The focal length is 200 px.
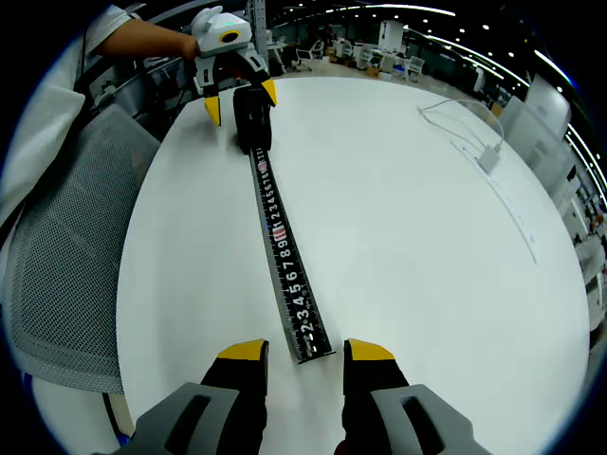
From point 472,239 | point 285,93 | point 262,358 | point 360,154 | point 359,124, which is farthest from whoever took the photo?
point 285,93

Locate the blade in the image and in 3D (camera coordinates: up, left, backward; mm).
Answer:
(283, 248), at (-7, 18, -157)

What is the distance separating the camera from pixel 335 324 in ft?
0.46

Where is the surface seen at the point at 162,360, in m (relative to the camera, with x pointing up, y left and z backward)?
(-0.101, 0.120, -0.114)

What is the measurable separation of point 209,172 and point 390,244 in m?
0.22

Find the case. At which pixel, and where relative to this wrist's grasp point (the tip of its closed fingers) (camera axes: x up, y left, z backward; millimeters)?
[251, 114], offset (212, 68, -74)

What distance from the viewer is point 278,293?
150mm

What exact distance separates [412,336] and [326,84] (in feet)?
1.89

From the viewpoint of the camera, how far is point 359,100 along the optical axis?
1.194 feet

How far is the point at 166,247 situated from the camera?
16.8 centimetres

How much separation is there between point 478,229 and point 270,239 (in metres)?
0.25

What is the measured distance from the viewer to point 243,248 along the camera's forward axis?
0.555 feet

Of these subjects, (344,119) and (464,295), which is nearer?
(464,295)

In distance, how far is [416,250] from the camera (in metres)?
0.17

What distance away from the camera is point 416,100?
428mm

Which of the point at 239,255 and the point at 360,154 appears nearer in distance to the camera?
the point at 239,255

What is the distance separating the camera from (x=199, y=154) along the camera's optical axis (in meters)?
0.25

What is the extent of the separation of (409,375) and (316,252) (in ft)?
0.43

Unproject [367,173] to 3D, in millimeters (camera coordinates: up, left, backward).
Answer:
(79, -74, -223)
